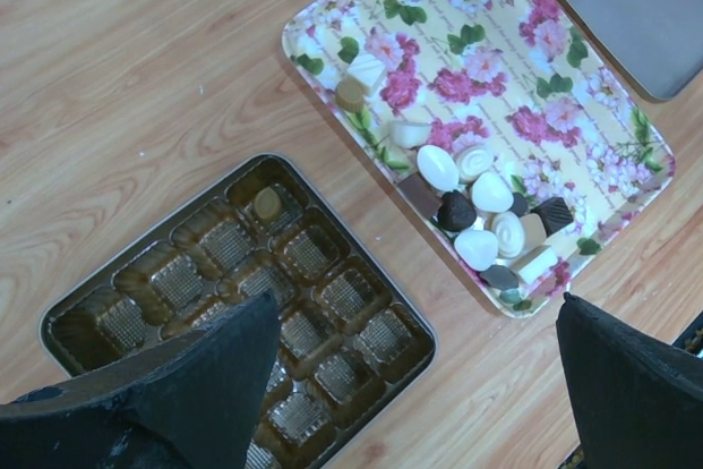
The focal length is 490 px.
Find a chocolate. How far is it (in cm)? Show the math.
Position in the image: (457, 212)
Opposite edges: (440, 206), (476, 218)
Size in pixels = sqrt((476 - 440)^2 + (218 - 206)^2) = 38 px
Actual size: about 2.9 cm
Distance from the camera = focal length * actual size / size in pixels = 490 * 2.9 / 38 = 37.4 cm
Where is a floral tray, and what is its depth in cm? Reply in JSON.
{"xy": [498, 76], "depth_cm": 41.4}
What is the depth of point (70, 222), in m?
0.344
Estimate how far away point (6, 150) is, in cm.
34.0
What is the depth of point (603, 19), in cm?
44.2
